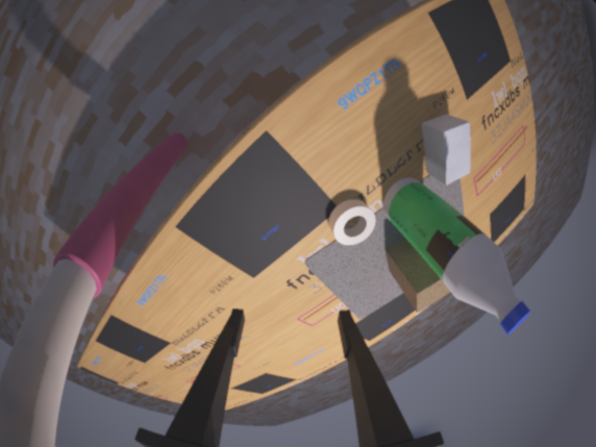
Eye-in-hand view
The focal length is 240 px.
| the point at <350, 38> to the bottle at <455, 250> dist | 97.0 cm |
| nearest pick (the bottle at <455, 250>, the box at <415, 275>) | The bottle |
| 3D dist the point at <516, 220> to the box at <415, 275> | 44.4 cm |
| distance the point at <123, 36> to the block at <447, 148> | 109.2 cm |
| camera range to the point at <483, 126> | 27.0 cm |
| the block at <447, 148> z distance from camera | 22.8 cm |
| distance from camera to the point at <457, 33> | 18.7 cm |
